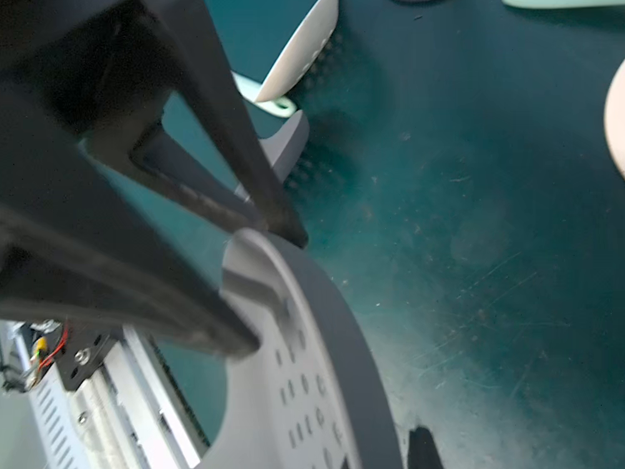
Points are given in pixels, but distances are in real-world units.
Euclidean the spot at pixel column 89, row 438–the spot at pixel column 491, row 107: 43 centimetres
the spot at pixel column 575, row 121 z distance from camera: 24 centimetres
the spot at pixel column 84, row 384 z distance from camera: 43 centimetres
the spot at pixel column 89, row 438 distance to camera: 41 centimetres
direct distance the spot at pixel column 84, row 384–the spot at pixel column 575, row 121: 46 centimetres
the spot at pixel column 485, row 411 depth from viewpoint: 23 centimetres
